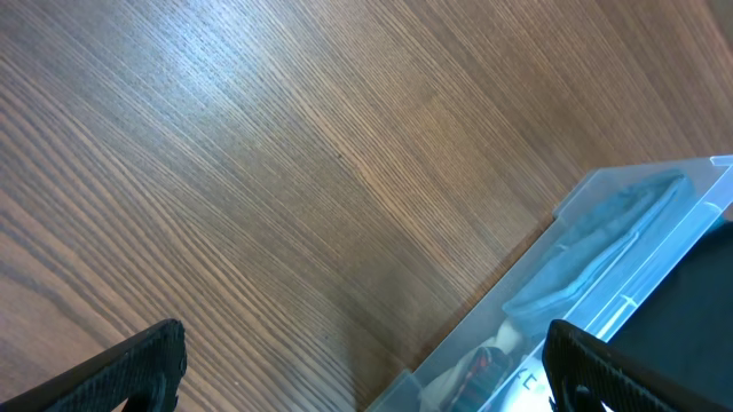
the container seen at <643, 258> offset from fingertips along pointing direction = 119 millimetres
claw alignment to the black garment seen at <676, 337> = right by 218 millimetres, then down by 125 millimetres
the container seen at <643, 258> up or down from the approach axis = down
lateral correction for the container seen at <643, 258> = right by 170 millimetres
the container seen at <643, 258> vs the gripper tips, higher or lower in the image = higher
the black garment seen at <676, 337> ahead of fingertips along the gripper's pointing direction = 123 millimetres
